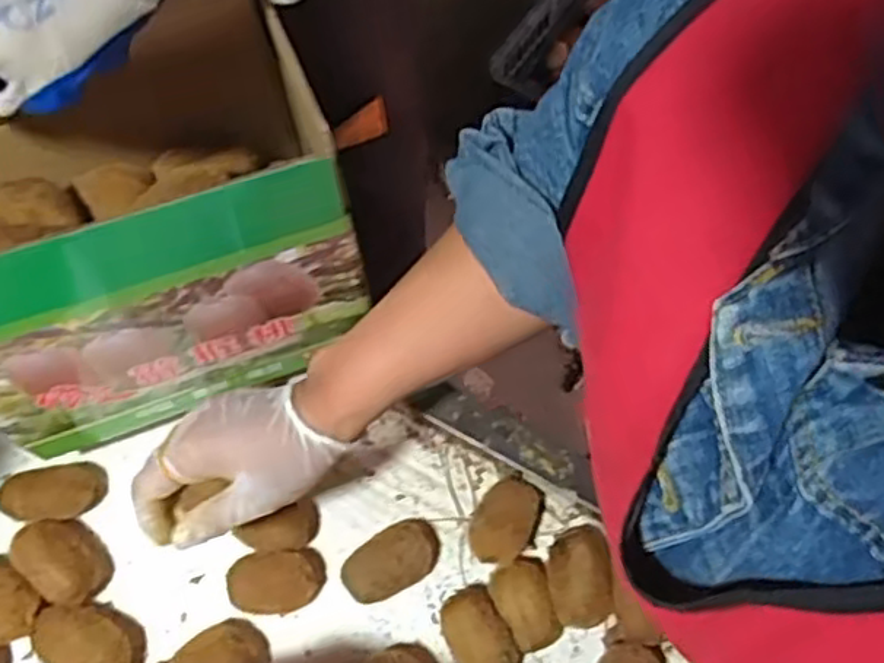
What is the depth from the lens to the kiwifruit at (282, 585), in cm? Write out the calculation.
Opposite edges: (226, 587), (326, 578)
True size across the view ≈ 6.7 cm
Apparent size = sqrt((326 - 226)^2 + (587 - 578)^2) = 100 px
Focal length ≈ 850 px
Depth = focal length * true size / apparent size = 850 * 6.7 / 100 = 57.0 cm
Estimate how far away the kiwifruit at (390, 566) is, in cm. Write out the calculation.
Opposite edges: (347, 590), (436, 533)
True size across the view ≈ 6.9 cm
Apparent size = sqrt((436 - 347)^2 + (590 - 533)^2) = 106 px
Depth = focal length * true size / apparent size = 850 * 6.9 / 106 = 55.3 cm
